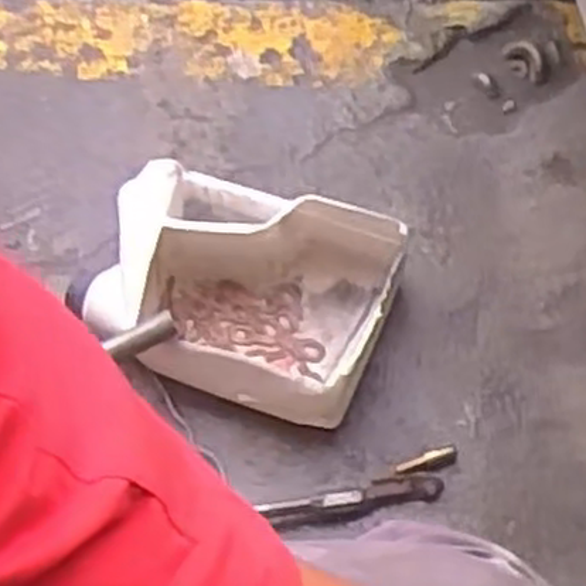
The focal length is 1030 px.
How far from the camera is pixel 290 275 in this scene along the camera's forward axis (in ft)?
3.48

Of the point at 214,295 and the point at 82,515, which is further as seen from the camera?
the point at 214,295

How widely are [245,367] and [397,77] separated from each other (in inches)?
17.23

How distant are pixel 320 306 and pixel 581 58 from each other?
441 mm

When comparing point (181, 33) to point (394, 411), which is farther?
point (181, 33)

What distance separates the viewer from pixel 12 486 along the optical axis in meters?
0.26

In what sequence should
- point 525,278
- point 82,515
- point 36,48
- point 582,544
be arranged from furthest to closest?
1. point 36,48
2. point 525,278
3. point 582,544
4. point 82,515

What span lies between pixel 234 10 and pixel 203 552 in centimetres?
100.9

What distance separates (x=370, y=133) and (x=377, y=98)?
2.08 inches

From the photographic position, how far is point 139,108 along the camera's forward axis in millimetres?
1169

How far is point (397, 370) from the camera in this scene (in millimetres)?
1031

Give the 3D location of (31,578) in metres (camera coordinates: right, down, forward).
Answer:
(-0.071, 0.078, 0.278)

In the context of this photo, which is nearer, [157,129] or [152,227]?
[152,227]

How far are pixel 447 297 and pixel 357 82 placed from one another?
284mm

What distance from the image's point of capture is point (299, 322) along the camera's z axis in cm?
104.1

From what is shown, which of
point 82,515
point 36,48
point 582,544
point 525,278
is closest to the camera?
point 82,515

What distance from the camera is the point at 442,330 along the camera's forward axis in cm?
105.0

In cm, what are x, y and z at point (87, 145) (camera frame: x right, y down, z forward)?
(-22.8, -16.3, 116.3)

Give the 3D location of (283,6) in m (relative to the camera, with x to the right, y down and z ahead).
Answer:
(-0.010, -0.335, 1.237)

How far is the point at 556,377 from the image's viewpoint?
101.2 cm

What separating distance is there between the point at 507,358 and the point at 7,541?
816mm

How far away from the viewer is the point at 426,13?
1.23m

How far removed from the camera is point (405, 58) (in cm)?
120.6
